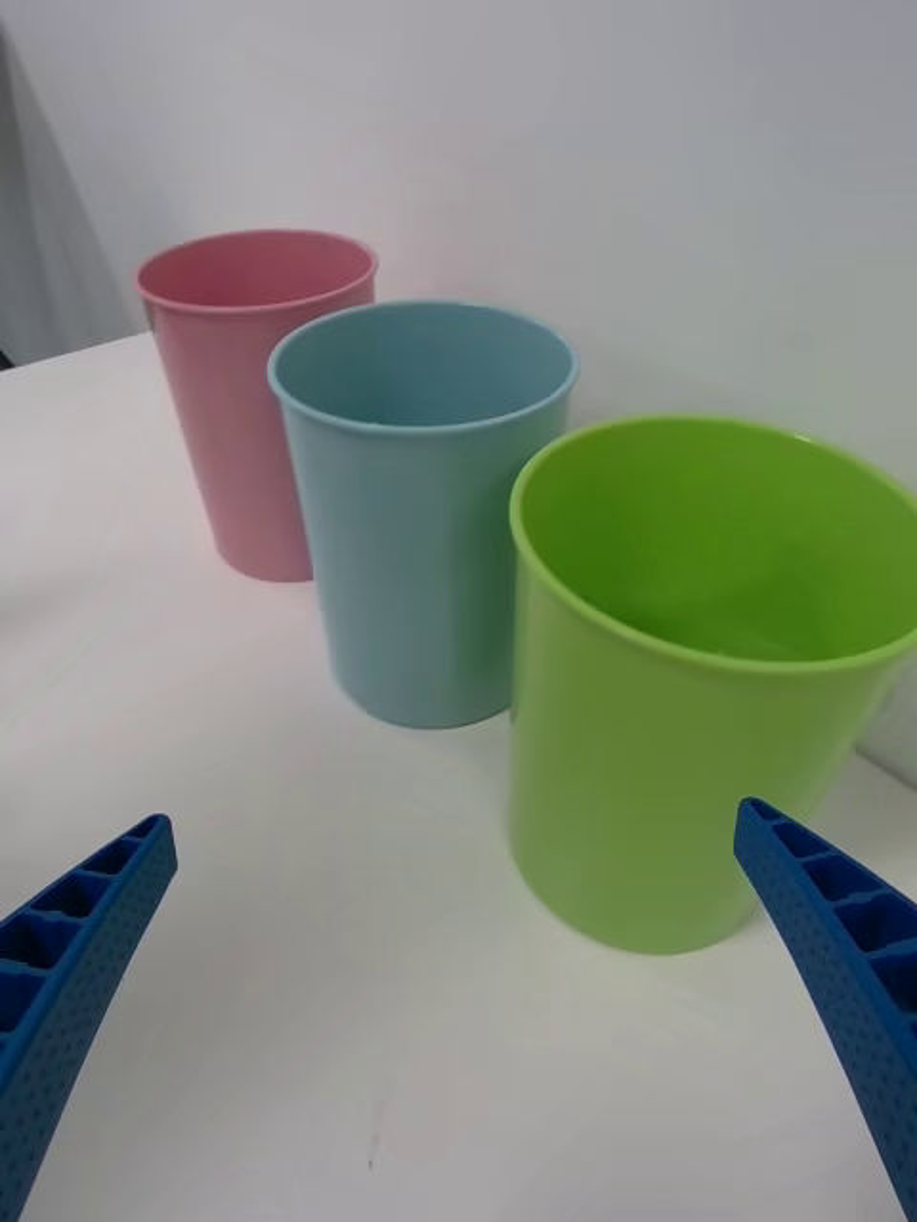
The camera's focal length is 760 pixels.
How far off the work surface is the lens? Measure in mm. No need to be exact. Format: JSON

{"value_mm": 389}

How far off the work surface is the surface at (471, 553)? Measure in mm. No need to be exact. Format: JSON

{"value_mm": 143}

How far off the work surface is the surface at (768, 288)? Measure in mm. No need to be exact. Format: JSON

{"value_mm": 244}

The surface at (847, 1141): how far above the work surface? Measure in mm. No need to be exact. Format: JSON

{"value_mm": 0}

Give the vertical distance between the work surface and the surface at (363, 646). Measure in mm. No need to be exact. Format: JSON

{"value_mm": 62}

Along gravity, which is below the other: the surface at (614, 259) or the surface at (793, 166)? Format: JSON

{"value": "surface at (614, 259)"}

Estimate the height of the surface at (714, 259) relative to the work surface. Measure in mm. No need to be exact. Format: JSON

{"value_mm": 250}

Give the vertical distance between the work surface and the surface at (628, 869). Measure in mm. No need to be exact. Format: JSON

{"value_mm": 80}

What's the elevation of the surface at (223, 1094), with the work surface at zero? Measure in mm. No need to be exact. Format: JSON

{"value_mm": 0}

